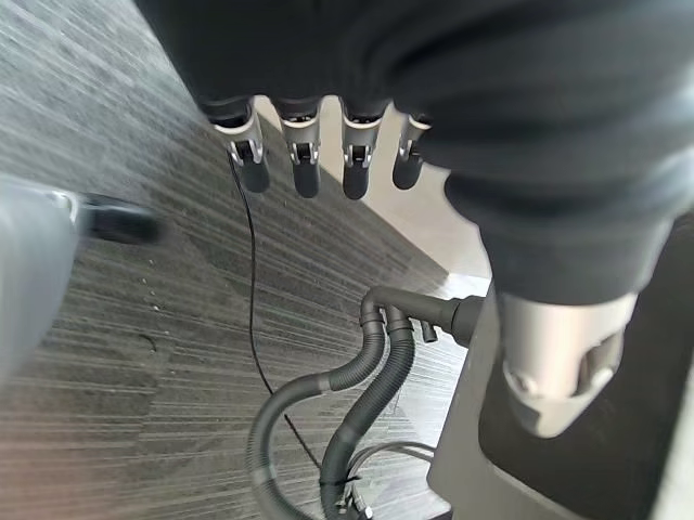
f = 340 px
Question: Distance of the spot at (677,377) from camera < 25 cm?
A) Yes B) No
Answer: A

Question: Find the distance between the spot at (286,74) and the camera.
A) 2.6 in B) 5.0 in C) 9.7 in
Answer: A

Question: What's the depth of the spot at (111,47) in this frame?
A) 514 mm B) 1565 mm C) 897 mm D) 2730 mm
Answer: A

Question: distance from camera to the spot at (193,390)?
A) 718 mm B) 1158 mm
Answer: A

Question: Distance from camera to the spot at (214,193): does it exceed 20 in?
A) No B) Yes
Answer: B

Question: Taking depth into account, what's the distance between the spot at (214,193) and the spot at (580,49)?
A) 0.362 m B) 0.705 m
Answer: B

